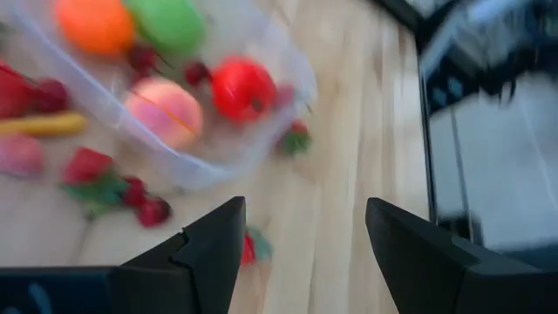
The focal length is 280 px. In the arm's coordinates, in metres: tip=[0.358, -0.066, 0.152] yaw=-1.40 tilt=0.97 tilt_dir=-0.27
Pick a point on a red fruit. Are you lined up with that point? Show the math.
Red fruit: at (90, 164)
Going straight down, the gripper lands at: (195, 260)
Error right in the image ≈ -0.085 m
Error up in the image ≈ 0.048 m
Image right, in the arm's axes = (cos(yaw), sin(yaw)) = (cos(-1.40), sin(-1.40)) = (0.170, -0.985)
Image up, in the arm's axes = (-sin(yaw), cos(yaw)) = (0.985, 0.170)
Move = error right × image right + error up × image up = -0.085 × (0.170, -0.985) + 0.048 × (0.985, 0.170) = (0.033, 0.092) m
Target = tip + move = (0.358, -0.066) + (0.033, 0.092) = (0.391, 0.026) m
Length of the move = √(0.033² + 0.092²) = 0.098 m
Lined up (within 0.02 m)? 0.098 ≥ 0.02, so no
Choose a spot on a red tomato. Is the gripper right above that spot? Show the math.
Red tomato: at (245, 91)
Going straight down, the gripper lands at: (195, 260)
Error right in the image ≈ 0.008 m
Error up in the image ≈ 0.134 m
Image right, in the arm's axes = (cos(yaw), sin(yaw)) = (cos(-1.40), sin(-1.40)) = (0.170, -0.985)
Image up, in the arm's axes = (-sin(yaw), cos(yaw)) = (0.985, 0.170)
Move = error right × image right + error up × image up = 0.008 × (0.170, -0.985) + 0.134 × (0.985, 0.170) = (0.133, 0.015) m
Target = tip + move = (0.358, -0.066) + (0.133, 0.015) = (0.491, -0.051) m
Length of the move = √(0.133² + 0.015²) = 0.134 m
Lined up (within 0.02 m)? 0.134 ≥ 0.02, so no
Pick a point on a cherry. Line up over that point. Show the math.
Cherry: at (49, 92)
Going straight down, the gripper lands at: (195, 260)
Error right in the image ≈ -0.123 m
Error up in the image ≈ 0.095 m
Image right, in the arm's axes = (cos(yaw), sin(yaw)) = (cos(-1.40), sin(-1.40)) = (0.170, -0.985)
Image up, in the arm's axes = (-sin(yaw), cos(yaw)) = (0.985, 0.170)
Move = error right × image right + error up × image up = -0.123 × (0.170, -0.985) + 0.095 × (0.985, 0.170) = (0.073, 0.137) m
Target = tip + move = (0.358, -0.066) + (0.073, 0.137) = (0.431, 0.071) m
Length of the move = √(0.073² + 0.137²) = 0.155 m
Lined up to begin with (within 0.02 m)? 0.155 ≥ 0.02, so no
